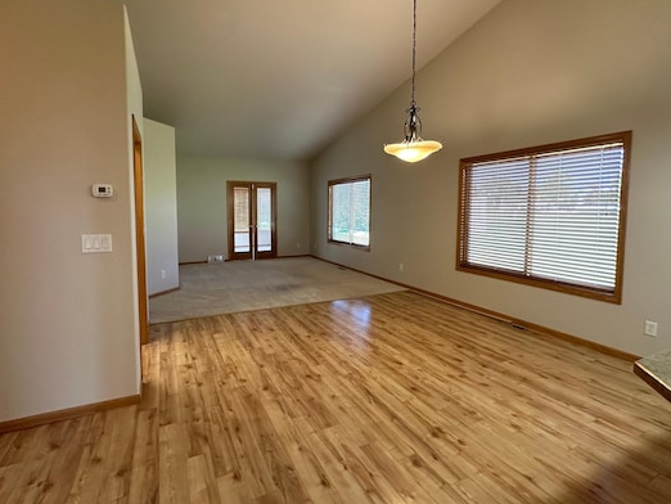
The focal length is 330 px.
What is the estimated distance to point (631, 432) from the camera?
2254 mm

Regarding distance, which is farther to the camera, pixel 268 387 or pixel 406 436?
pixel 268 387

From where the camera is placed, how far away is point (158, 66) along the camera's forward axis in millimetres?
4213

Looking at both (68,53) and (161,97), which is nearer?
(68,53)

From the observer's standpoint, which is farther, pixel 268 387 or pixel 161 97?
pixel 161 97

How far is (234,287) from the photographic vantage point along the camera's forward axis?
580 cm

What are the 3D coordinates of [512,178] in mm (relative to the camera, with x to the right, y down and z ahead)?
(2164, -929, 4190)

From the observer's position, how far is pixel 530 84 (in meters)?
3.81

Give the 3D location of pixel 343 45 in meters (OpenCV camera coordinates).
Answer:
(0.10, -2.82, 4.36)

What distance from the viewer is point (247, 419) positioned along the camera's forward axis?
2.24 meters

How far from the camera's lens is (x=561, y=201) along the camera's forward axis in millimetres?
3734

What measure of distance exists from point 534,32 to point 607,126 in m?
1.37

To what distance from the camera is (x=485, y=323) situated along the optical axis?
422 cm

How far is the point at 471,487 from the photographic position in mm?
1775

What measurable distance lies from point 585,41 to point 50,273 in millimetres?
4991

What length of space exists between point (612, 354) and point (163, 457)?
154 inches

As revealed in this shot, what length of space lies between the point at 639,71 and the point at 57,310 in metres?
5.01

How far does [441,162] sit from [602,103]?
1.98 meters

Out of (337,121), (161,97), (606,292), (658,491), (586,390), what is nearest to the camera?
(658,491)

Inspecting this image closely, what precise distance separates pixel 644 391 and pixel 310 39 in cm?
487

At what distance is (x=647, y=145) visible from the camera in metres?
3.06

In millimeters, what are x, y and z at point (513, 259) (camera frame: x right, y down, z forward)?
(2184, 69, 4272)

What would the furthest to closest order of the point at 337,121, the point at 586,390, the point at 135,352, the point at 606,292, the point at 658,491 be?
the point at 337,121, the point at 606,292, the point at 586,390, the point at 135,352, the point at 658,491
